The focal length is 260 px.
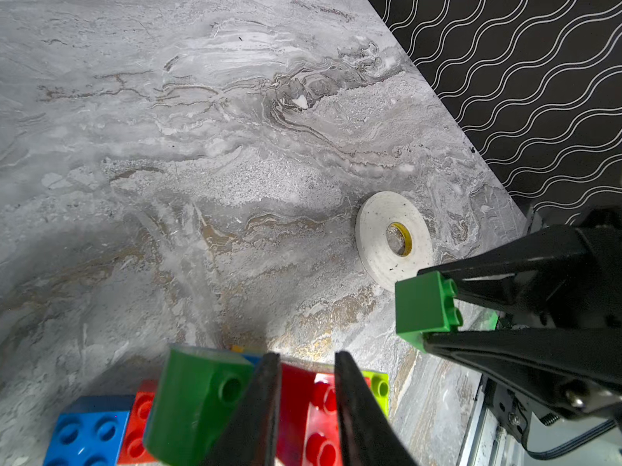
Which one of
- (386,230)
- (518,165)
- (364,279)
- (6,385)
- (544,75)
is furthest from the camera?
(518,165)

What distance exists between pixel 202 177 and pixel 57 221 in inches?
4.18

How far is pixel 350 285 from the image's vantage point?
11.31 inches

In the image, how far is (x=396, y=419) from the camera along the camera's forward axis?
0.270 m

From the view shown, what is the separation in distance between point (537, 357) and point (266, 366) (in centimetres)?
11.6

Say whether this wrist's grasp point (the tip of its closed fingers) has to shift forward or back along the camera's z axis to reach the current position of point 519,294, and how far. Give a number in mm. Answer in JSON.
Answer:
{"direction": "forward", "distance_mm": 67}

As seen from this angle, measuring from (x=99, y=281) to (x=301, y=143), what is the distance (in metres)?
0.228

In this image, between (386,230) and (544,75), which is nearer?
(386,230)

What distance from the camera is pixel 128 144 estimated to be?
220 mm

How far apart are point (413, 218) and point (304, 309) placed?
19.2 centimetres

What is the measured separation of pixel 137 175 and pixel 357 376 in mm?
227

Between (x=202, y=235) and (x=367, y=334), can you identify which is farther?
(x=367, y=334)

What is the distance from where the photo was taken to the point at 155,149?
22.9 centimetres

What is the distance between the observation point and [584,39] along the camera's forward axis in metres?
0.369

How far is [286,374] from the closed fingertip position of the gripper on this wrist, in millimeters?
19

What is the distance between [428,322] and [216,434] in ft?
0.363

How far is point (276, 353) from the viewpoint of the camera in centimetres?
9.3

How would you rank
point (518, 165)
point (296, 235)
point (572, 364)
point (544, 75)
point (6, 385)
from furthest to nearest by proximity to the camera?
point (518, 165)
point (544, 75)
point (296, 235)
point (6, 385)
point (572, 364)

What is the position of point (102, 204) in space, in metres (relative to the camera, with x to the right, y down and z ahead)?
(-0.162, -0.021, 0.200)

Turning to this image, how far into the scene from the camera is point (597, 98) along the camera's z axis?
395 millimetres

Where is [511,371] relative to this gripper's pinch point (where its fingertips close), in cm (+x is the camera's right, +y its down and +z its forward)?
(10.7, 2.3, 4.4)

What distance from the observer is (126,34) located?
243mm

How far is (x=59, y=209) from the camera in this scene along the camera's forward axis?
188 millimetres

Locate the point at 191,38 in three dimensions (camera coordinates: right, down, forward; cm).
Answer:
(-13.0, -19.9, 27.5)

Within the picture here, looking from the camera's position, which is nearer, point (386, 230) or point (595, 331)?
point (595, 331)

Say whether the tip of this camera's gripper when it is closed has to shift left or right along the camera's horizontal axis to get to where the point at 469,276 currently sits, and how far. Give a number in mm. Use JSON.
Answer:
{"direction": "right", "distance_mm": 92}

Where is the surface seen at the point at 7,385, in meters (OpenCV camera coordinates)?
(-0.179, 0.084, 0.157)
